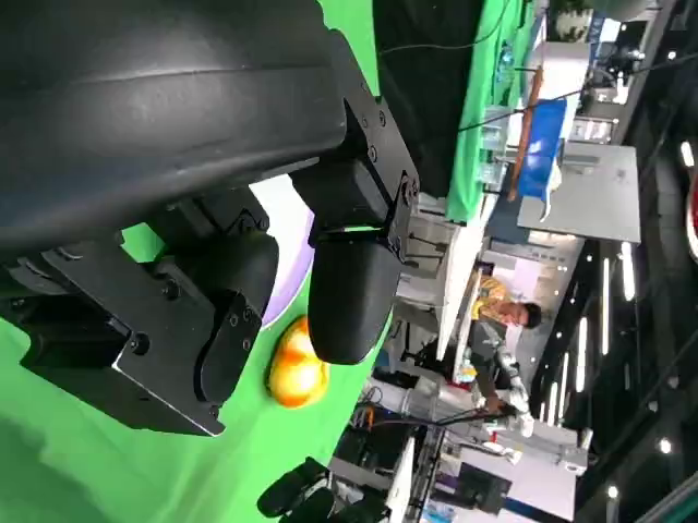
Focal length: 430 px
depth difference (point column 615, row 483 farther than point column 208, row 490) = 405 centimeters
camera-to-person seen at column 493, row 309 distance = 276 centimeters
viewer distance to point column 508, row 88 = 112 centimeters
